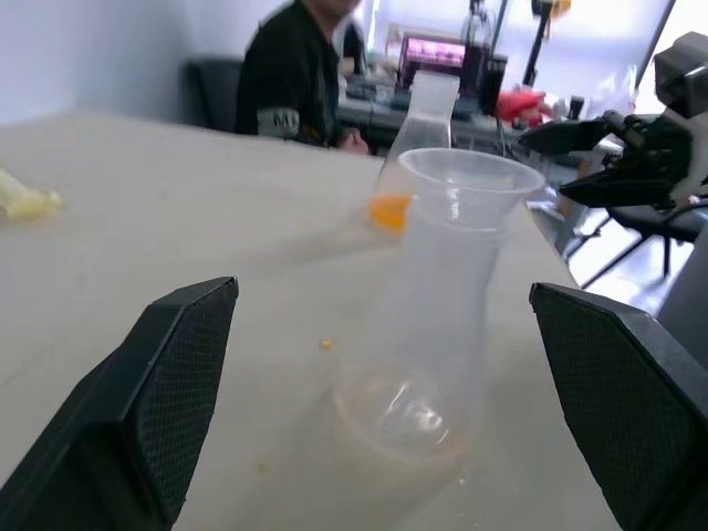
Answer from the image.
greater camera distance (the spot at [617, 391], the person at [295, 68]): the person at [295, 68]
